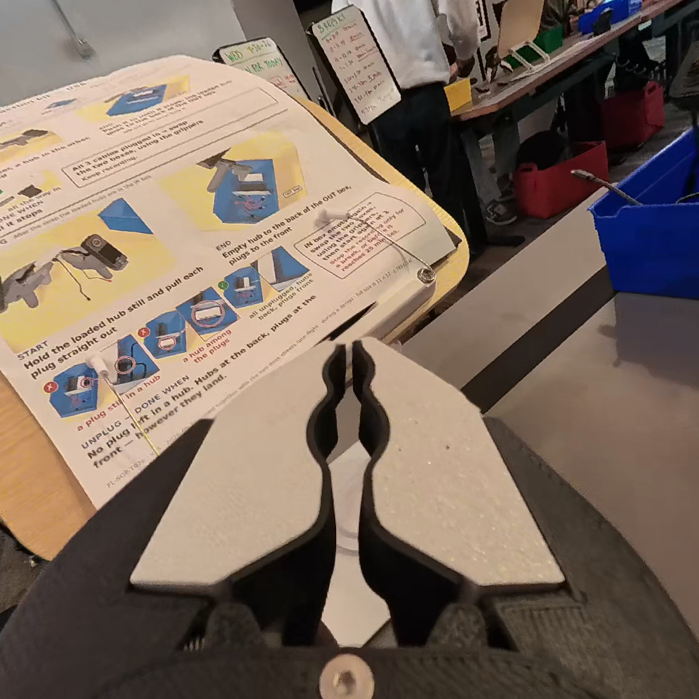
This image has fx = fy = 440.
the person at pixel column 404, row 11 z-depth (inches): 75.6
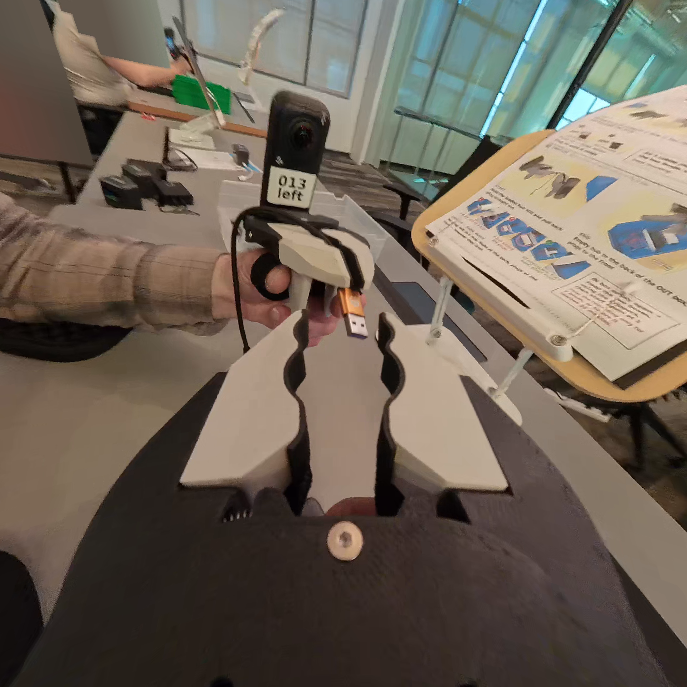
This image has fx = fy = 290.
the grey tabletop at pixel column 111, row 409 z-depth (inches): 11.9
